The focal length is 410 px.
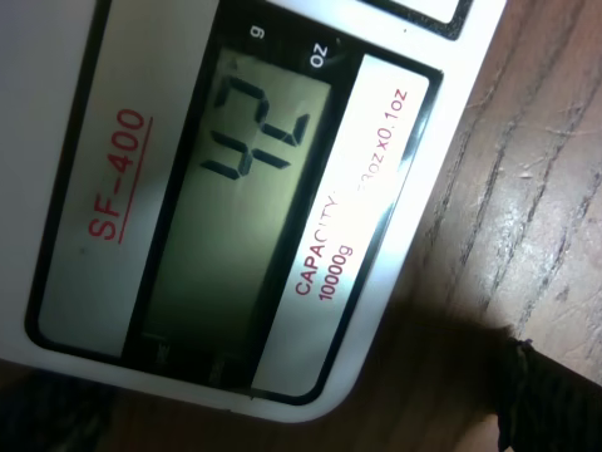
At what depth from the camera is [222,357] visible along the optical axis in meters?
0.079

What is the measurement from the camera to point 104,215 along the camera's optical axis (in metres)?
0.071

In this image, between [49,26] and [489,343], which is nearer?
[49,26]

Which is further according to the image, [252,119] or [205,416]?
[205,416]

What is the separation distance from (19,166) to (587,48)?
0.111 m

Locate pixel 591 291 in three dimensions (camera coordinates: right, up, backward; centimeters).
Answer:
(6.7, -1.5, -9.2)

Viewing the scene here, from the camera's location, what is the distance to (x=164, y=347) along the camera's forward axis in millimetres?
77

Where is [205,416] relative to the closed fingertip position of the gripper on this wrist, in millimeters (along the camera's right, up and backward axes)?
(-23, -11, -1)

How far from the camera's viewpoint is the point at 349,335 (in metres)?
0.081

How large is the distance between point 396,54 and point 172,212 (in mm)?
48

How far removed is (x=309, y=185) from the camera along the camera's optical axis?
0.074 m

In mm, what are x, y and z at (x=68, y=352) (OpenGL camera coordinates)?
(-44, -24, -76)

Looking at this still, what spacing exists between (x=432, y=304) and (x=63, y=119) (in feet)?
0.268

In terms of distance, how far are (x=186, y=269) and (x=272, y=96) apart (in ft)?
0.113

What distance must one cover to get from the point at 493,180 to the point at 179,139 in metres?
0.065

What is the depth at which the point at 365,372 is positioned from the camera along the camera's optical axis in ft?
0.311

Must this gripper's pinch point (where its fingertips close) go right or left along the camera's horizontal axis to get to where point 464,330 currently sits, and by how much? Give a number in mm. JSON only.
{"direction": "right", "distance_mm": 37}

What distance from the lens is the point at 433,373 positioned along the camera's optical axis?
0.095m

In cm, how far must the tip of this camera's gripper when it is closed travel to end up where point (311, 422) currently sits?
1.3

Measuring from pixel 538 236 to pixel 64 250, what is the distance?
96 mm

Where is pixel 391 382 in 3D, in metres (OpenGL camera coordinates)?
(0.022, -0.037, -0.096)

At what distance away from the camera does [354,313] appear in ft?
0.263

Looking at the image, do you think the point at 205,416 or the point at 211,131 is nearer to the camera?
the point at 211,131

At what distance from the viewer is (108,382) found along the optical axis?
79 mm
